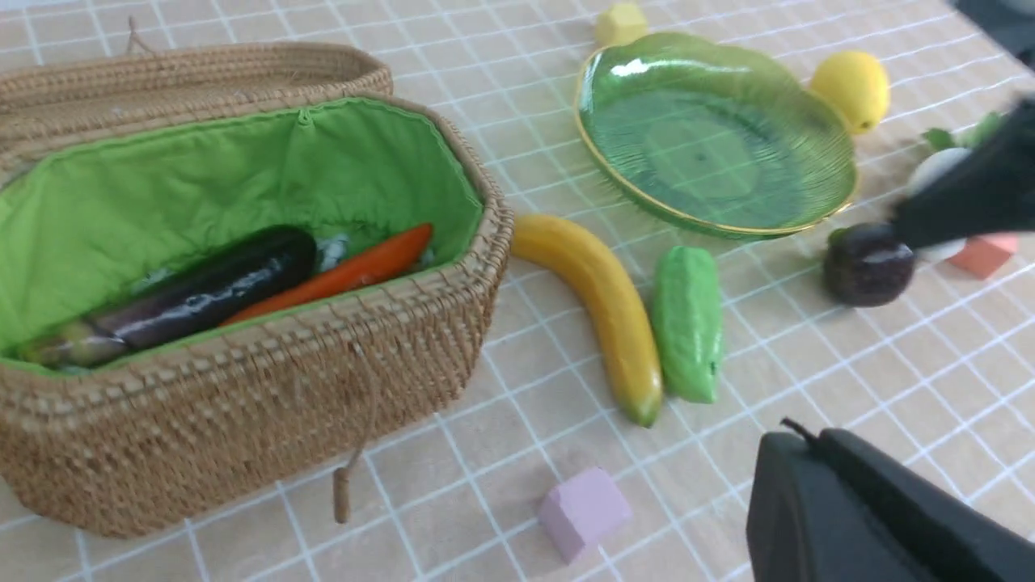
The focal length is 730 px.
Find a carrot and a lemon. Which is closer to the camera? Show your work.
Carrot: at (382, 261), depth ≈ 43.0 cm
Lemon: at (850, 79), depth ≈ 66.7 cm
Compare the depths: 43.0 < 66.7
Closer: carrot
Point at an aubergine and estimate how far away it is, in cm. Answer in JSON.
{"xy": [260, 265], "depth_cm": 42.2}
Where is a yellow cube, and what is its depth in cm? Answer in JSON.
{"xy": [616, 25], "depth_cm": 68.1}
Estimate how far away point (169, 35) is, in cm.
64.1
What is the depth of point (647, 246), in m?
0.583
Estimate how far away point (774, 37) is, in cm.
82.1
